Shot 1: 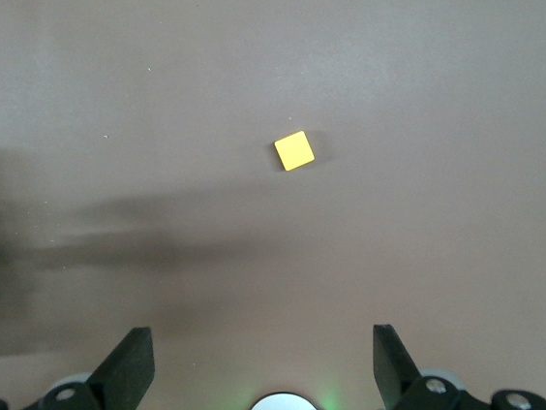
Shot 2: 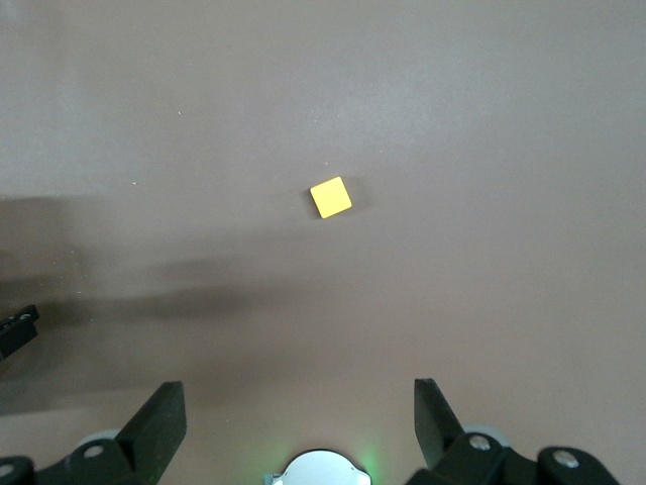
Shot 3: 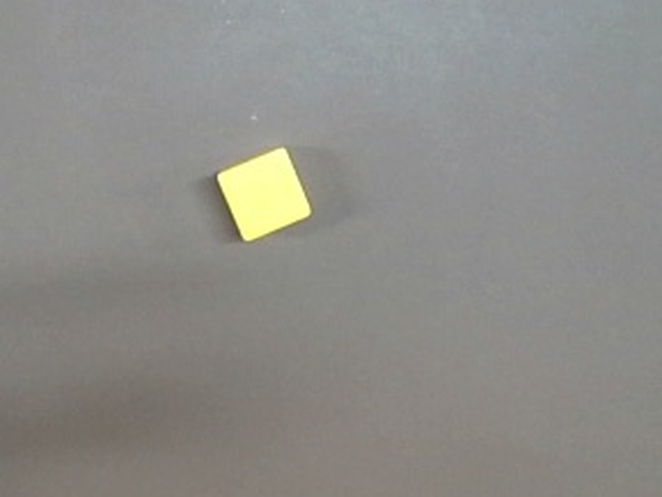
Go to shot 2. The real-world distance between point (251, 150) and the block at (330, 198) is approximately 0.150 meters.
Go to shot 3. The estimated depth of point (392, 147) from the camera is 0.648 meters.
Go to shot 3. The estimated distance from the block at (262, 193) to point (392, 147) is 0.104 meters.
